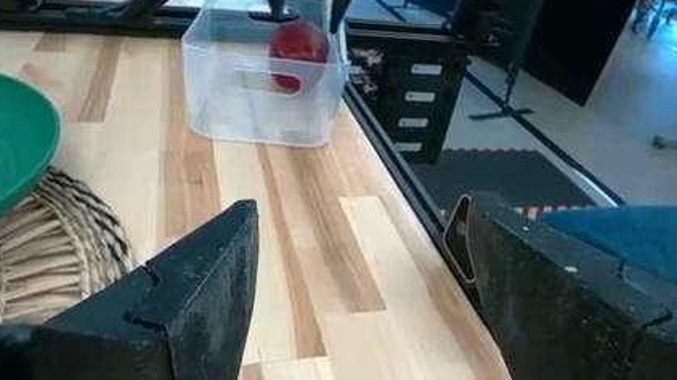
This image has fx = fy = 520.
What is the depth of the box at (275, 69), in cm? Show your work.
Actual span ≈ 13.2 cm
Endpoints: (183, 61), (346, 76)
Apparent span = √((346 − 183)² + (76 − 61)²) = 164 px
Distance = focal length × actual span ÷ apparent span = 520 × 13.2 ÷ 164 = 41.9 cm
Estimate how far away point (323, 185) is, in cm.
41.1
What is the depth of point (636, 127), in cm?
290.9
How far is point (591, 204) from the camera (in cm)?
210.6
